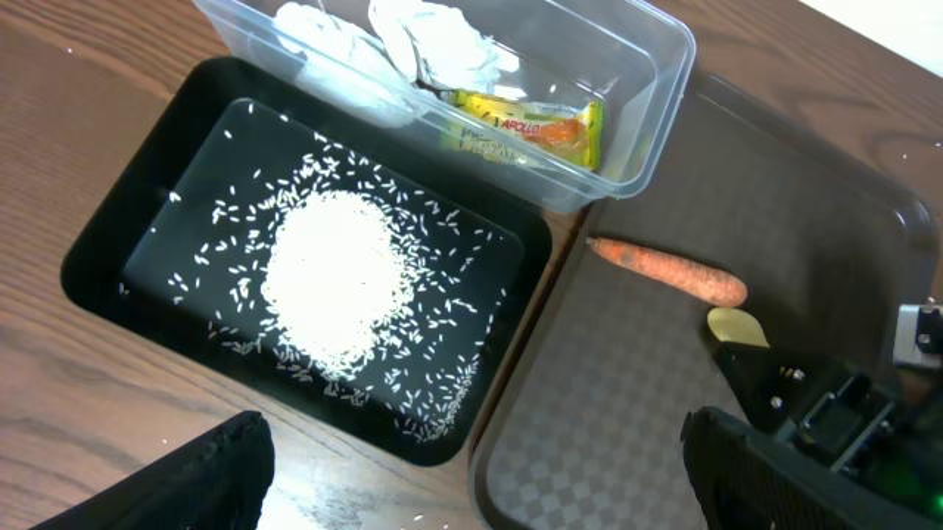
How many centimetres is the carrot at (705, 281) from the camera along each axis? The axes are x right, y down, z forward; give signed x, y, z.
(18.4, 1.3, 38.1)

